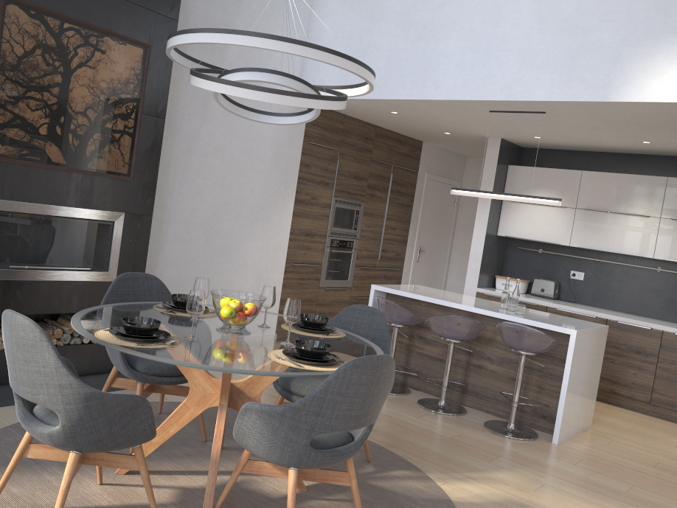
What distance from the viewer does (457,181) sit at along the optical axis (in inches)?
363

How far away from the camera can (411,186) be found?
8.32 metres

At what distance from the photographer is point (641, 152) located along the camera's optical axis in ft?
21.9

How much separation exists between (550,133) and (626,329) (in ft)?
6.58

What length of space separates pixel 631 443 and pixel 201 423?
3364 mm

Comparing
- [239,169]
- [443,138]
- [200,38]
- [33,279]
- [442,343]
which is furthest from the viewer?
[443,138]

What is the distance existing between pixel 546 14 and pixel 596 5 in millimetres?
371

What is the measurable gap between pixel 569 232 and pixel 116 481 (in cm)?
525

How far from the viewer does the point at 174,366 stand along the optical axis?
11.9ft

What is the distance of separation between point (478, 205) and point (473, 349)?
2.26m

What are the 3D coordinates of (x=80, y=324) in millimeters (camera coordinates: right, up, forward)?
(-1144, -311, 2911)

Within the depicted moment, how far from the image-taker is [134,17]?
4607 millimetres

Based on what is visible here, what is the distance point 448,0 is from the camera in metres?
5.48

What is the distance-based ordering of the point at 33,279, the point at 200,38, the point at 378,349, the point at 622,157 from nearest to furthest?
the point at 200,38 → the point at 378,349 → the point at 33,279 → the point at 622,157

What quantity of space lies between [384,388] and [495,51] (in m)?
3.46

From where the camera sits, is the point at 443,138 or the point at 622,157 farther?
the point at 443,138

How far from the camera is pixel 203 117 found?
5.61m

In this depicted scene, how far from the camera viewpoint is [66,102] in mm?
4305

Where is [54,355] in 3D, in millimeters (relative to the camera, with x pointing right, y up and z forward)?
(-1006, -361, 2328)

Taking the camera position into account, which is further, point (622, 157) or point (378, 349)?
point (622, 157)

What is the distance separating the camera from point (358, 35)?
605 centimetres

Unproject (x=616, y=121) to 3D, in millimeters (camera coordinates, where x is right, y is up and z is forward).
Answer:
(2254, 1075, 5279)

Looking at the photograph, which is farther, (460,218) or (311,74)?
(460,218)
